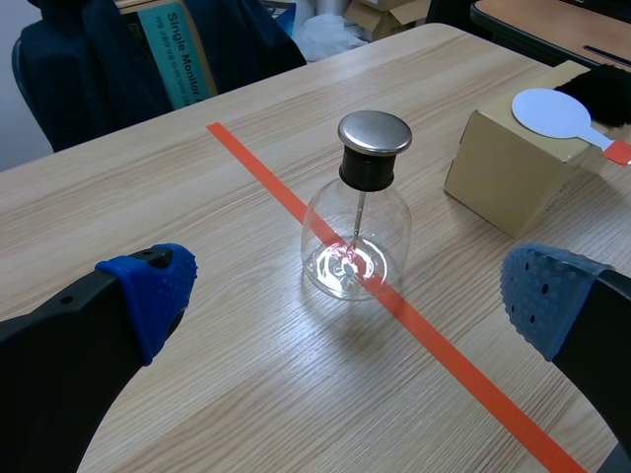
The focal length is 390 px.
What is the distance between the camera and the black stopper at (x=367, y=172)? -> 10.4 inches
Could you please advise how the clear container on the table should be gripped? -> Gently, around its sides.
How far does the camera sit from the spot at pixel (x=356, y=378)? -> 12.0 inches
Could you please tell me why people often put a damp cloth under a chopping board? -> It helps to stop the board from slipping while they cut.
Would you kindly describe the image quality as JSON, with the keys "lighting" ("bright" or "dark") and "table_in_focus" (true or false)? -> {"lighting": "bright", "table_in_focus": true}
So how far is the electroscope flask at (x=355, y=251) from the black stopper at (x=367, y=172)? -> 2.7 inches
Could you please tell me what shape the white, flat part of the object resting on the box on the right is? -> It is round, like a disc.
